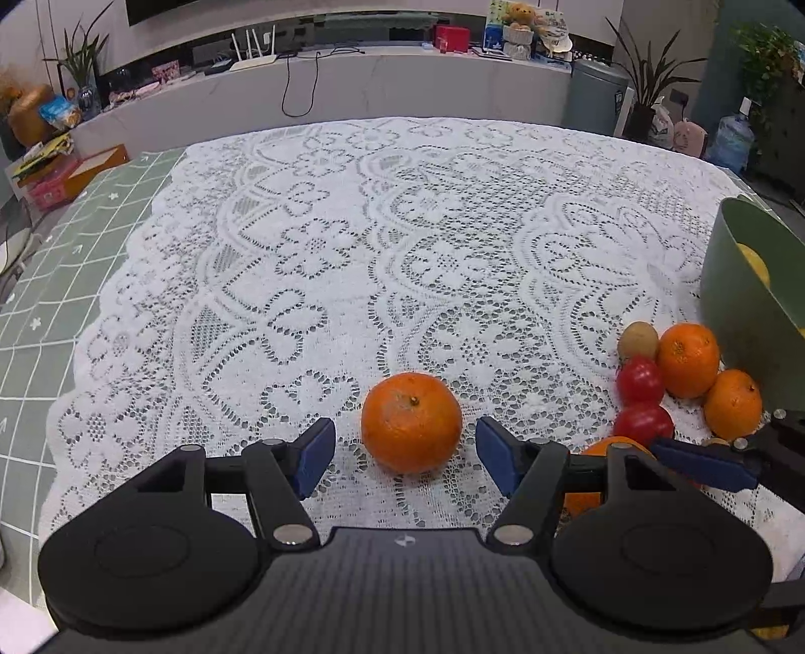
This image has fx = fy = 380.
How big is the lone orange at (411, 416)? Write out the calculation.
Physical size ≈ 4.3 cm
Endpoints: (411, 372), (411, 474)
Apparent size = 474 - 372 = 102 px
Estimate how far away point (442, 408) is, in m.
0.149
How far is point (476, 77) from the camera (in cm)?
129.3
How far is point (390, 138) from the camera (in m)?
0.382
